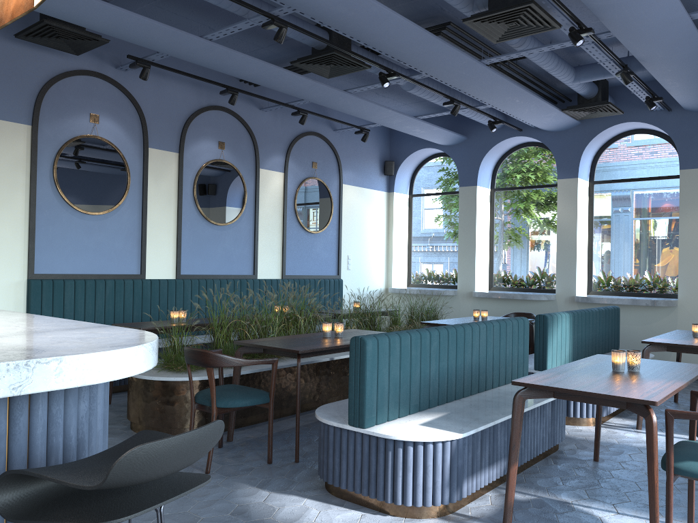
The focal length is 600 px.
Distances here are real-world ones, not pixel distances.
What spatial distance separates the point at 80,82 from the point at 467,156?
5.81 meters

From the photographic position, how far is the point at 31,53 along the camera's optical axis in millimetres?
6011

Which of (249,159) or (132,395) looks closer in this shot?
(132,395)

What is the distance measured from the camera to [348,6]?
479 centimetres

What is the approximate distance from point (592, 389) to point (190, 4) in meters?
5.17

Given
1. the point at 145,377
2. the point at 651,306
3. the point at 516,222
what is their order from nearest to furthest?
the point at 145,377, the point at 651,306, the point at 516,222

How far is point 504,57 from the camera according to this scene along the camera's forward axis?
6.10 metres

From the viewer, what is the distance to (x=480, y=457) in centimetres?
344

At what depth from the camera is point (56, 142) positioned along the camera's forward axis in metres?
6.21

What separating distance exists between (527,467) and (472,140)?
6.60m

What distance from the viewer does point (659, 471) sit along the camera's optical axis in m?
4.06

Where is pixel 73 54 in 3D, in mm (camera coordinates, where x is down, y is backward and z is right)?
(-2168, -6335, -2890)

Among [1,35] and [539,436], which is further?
[1,35]

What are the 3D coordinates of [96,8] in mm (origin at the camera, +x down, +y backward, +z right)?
(-2086, -4979, -2080)

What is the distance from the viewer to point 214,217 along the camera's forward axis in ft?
25.4

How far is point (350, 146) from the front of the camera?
389 inches

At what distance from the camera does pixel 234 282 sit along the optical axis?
7939 millimetres

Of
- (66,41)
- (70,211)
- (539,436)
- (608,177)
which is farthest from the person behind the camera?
(608,177)

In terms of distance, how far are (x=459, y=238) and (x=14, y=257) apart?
6401mm

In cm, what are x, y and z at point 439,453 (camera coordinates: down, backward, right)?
(102, -319, 48)

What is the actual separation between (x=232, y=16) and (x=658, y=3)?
13.0 feet

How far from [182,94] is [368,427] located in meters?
5.46

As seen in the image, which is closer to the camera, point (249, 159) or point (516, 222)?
point (249, 159)
